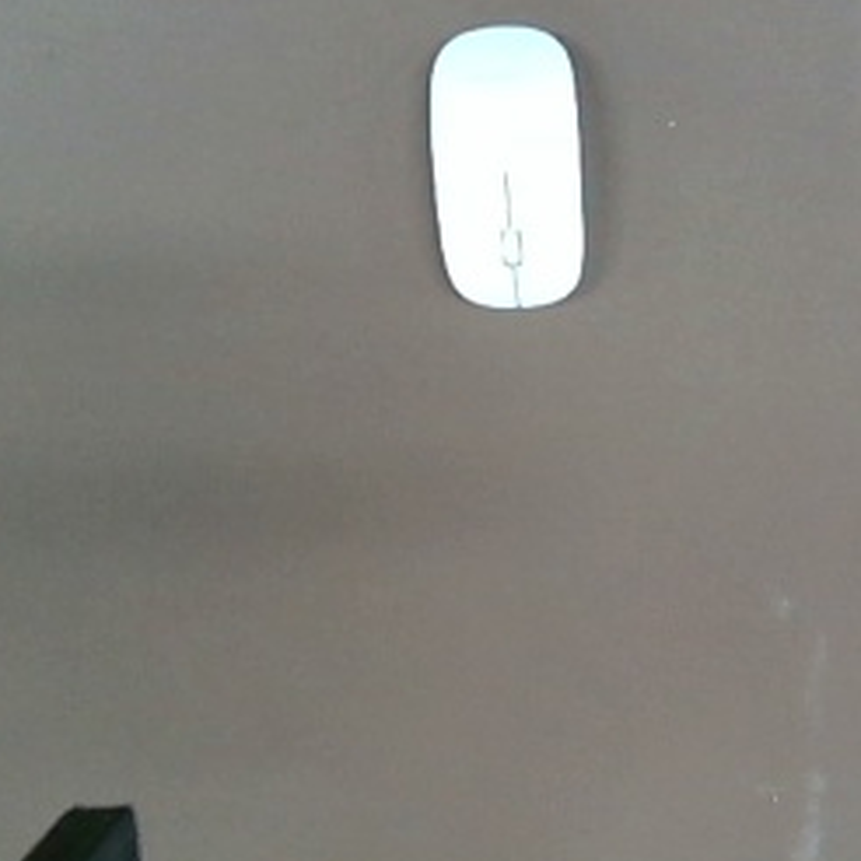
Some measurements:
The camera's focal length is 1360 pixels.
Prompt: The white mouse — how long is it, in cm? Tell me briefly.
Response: 11.0 cm end to end.

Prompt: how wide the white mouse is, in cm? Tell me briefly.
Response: Roughly 5.6 cm.

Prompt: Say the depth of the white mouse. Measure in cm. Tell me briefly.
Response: Around 52.6 cm.

